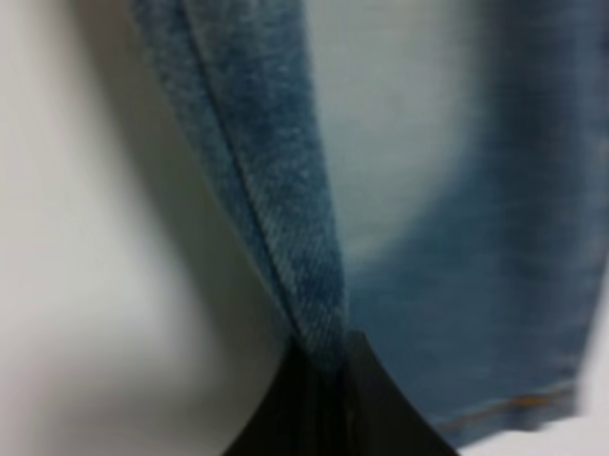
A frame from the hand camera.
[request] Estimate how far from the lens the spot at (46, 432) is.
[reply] 0.18 m
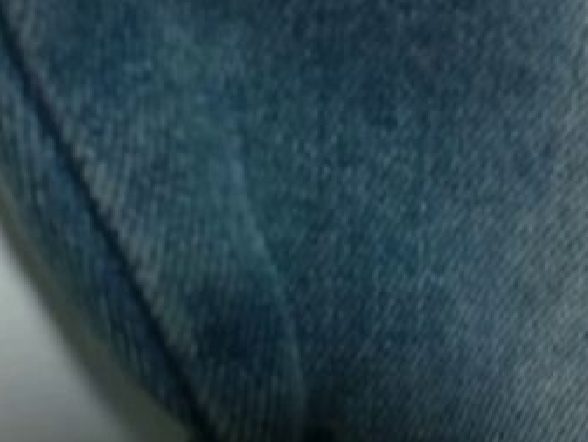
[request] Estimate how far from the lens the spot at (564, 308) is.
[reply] 0.13 m
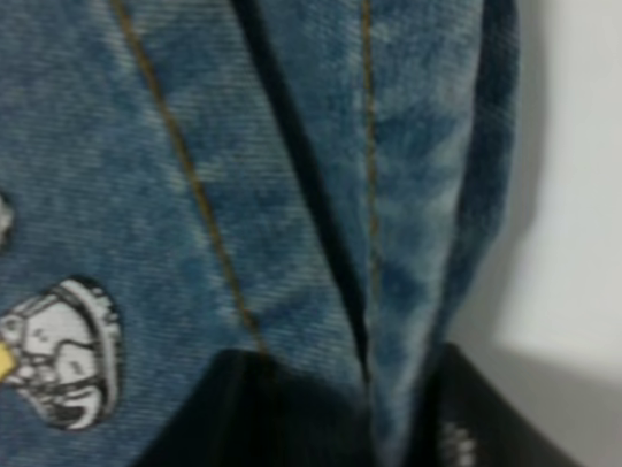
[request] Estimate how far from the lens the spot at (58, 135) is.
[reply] 0.12 m
